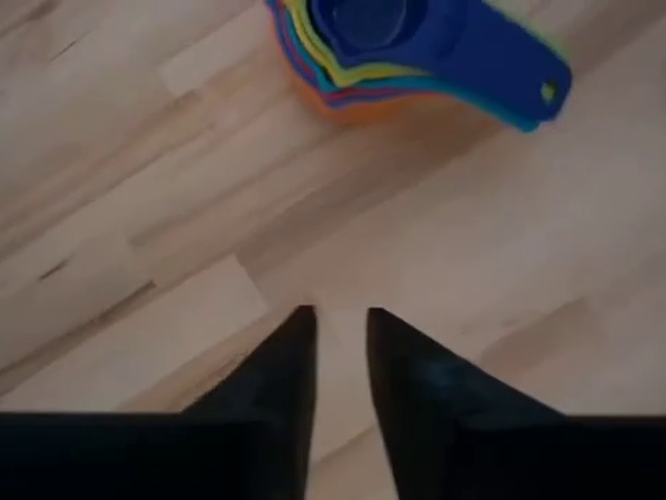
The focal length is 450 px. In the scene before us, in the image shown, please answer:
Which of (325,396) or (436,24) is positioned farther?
(325,396)

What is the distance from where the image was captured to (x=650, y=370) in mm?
279

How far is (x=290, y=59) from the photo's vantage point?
21.5 centimetres

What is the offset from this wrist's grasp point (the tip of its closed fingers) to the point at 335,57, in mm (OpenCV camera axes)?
(-3, -105, 90)

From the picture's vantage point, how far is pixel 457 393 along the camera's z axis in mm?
67

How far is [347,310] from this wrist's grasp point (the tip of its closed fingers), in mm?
163

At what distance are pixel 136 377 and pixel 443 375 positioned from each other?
9.69 inches

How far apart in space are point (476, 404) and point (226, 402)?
35 millimetres

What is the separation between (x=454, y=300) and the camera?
10.80 inches

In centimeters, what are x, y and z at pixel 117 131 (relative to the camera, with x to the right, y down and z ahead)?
(-13.1, -7.2, 26.5)

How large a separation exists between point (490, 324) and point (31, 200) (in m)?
0.29

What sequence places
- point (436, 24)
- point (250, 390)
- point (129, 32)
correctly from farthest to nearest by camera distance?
point (129, 32), point (436, 24), point (250, 390)

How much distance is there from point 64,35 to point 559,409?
377 mm

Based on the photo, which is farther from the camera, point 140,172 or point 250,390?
point 140,172

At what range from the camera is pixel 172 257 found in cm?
26.7

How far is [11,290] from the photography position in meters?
0.26

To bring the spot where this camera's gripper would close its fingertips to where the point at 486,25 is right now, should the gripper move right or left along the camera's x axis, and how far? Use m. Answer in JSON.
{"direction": "right", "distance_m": 0.064}

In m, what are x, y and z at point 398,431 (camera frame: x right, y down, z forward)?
(0.012, 0.034, 0.084)

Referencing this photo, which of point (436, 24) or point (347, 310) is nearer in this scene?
point (436, 24)

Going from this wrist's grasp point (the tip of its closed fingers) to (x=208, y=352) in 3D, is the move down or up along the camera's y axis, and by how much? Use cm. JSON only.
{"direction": "down", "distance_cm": 4.2}

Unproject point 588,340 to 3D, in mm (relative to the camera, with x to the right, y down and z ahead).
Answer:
(154, 55, 278)

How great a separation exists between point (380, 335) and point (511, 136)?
218 mm

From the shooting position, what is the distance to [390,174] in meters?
0.27

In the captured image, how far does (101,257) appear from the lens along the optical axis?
0.27m

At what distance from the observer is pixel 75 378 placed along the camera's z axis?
266 mm

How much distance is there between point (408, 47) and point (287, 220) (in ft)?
0.38

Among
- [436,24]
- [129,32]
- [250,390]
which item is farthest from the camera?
[129,32]
